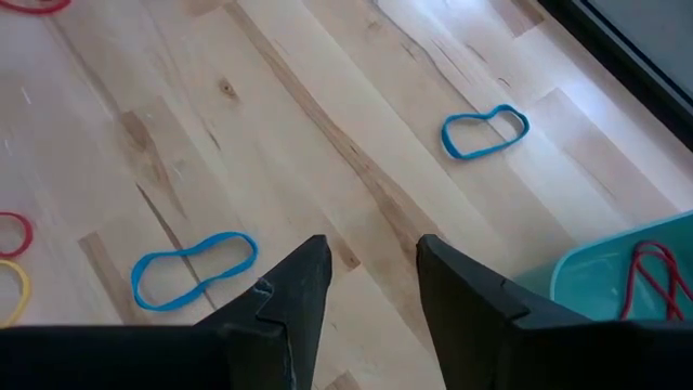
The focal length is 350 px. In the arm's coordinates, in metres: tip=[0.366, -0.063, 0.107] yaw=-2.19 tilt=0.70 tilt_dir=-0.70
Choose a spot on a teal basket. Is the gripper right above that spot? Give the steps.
Teal basket: pixel (622, 284)
Going straight down, the gripper lands at: (349, 285)
Gap right in the image ≈ 0.184 m
Gap up in the image ≈ 0.002 m
Image right, in the arm's axes = (cos(yaw), sin(yaw)) = (cos(-2.19), sin(-2.19)) = (-0.580, -0.814)
Image up, in the arm's axes = (-sin(yaw), cos(yaw)) = (0.814, -0.580)
Move = gap right × image right + gap up × image up = 0.184 × (-0.580, -0.814) + 0.002 × (0.814, -0.580) = (-0.105, -0.151) m
Target = tip + move = (0.366, -0.063) + (-0.105, -0.151) = (0.261, -0.214) m
Length of the move = √((-0.105)² + (-0.151)²) = 0.184 m
Lined up (within 0.02 m)? 0.184 ≥ 0.02, so no
